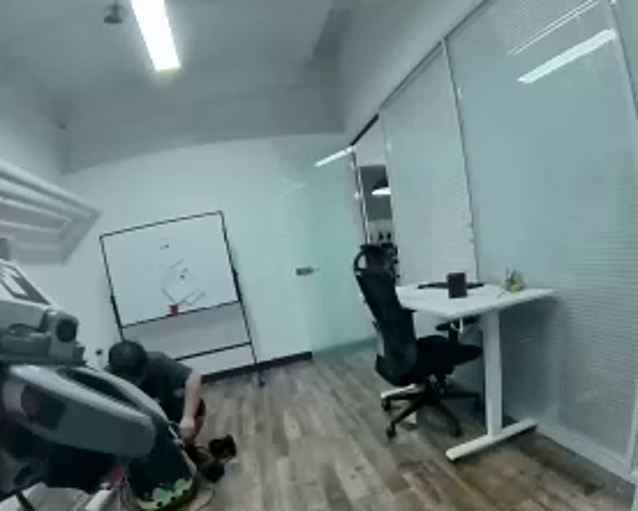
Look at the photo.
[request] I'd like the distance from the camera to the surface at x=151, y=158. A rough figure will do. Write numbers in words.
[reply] Fourteen feet
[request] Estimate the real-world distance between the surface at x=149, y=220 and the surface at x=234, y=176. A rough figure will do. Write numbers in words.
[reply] Four feet
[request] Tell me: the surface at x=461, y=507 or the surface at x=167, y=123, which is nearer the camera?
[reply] The surface at x=461, y=507
